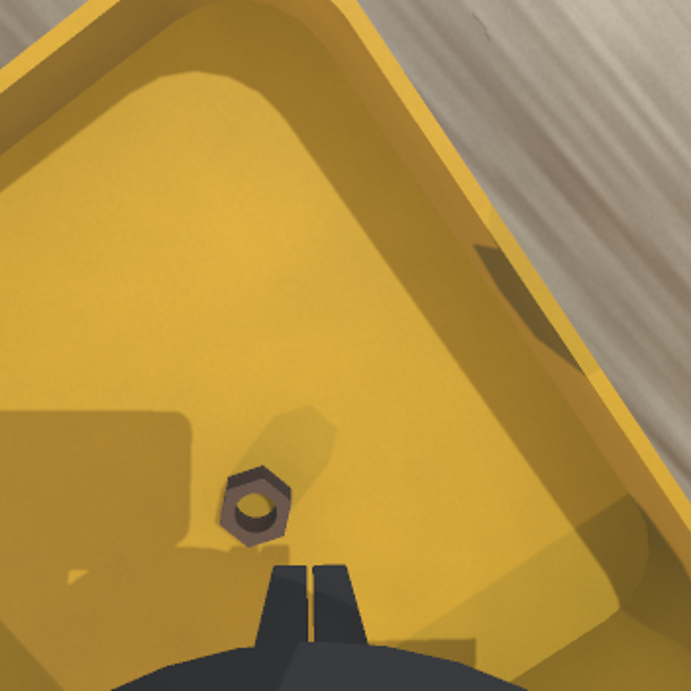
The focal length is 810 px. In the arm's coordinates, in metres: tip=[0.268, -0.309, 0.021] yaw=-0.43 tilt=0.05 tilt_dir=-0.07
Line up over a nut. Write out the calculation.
Nut: at (260, 525)
Spot straight below the gripper: (300, 505)
Offset right in the image ≈ -0.008 m
Offset up in the image ≈ -0.002 m
Image right, in the arm's axes = (cos(yaw), sin(yaw)) = (cos(-0.43), sin(-0.43)) = (0.909, -0.417)
Image up, in the arm's axes = (-sin(yaw), cos(yaw)) = (0.417, 0.909)
Move = offset right × image right + offset up × image up = -0.008 × (0.909, -0.417) + (-0.002) × (0.417, 0.909) = (-0.008, 0.002) m
Target = tip + move = (0.268, -0.309) + (-0.008, 0.002) = (0.260, -0.307) m
Length of the move = √((-0.008)² + 0.002²) = 0.008 m
Already lined up (within 0.02 m)? 0.008 < 0.02, so yes
